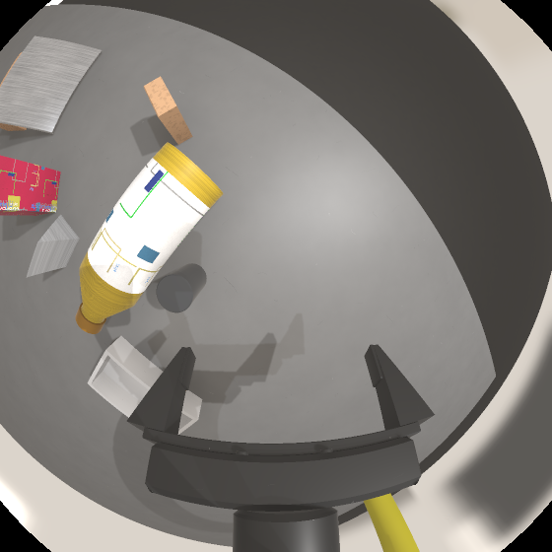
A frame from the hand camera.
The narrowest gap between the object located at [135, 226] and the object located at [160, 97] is 0.014 metres.
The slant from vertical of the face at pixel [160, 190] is 83 degrees.
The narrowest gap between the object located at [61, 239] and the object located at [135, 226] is 0.044 metres.
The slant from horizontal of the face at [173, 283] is 0 degrees.
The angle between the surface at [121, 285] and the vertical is 51 degrees.
